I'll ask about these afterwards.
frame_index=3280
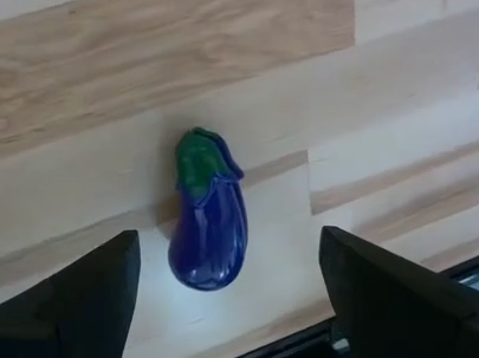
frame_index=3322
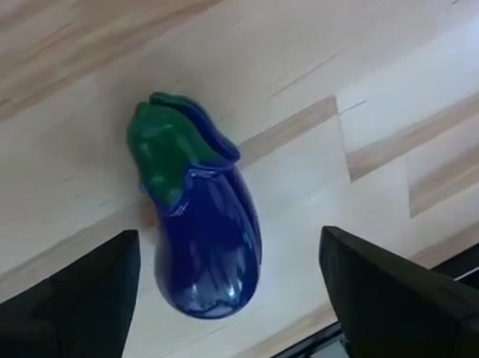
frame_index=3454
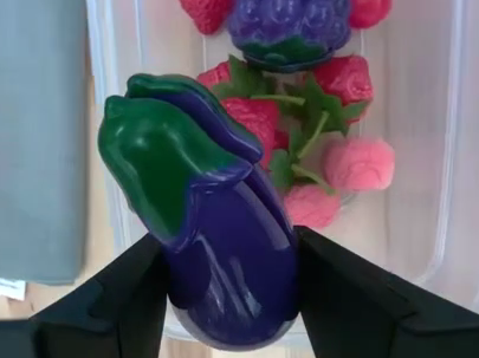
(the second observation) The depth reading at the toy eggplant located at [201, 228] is 106 mm.
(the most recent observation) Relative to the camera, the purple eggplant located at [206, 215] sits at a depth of 81 mm.
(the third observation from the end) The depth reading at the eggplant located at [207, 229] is 162 mm.
